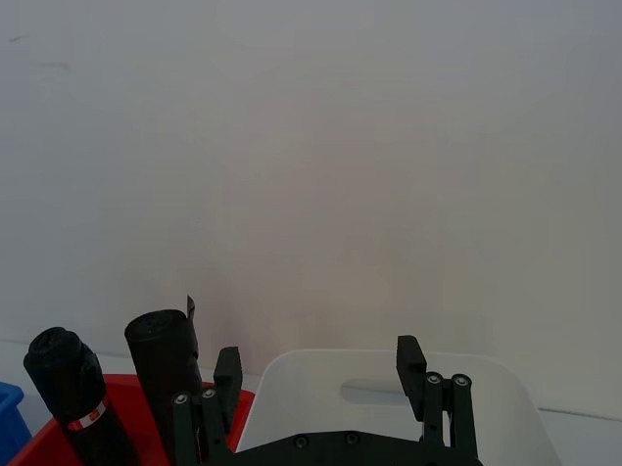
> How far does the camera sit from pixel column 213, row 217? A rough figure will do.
38 cm
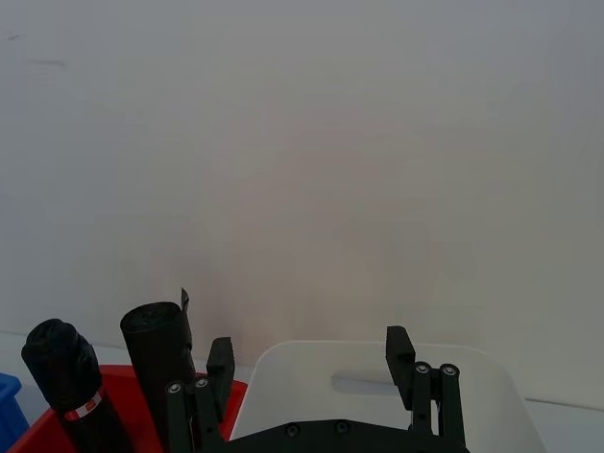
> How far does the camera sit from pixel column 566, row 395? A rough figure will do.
38 cm
